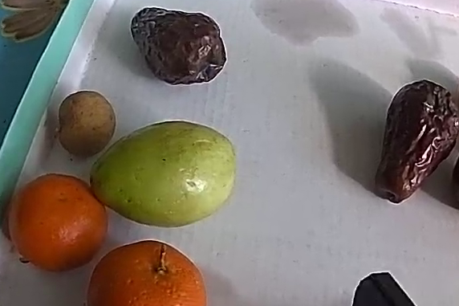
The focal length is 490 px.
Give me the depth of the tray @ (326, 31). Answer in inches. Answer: Around 10.0 inches
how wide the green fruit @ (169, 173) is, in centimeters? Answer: Around 5.1 centimeters
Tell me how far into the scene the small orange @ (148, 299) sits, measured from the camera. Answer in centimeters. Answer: Around 14.2 centimeters
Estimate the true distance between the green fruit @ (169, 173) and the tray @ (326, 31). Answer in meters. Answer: Around 0.142 meters
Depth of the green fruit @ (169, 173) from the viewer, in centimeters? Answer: Around 16.9 centimeters
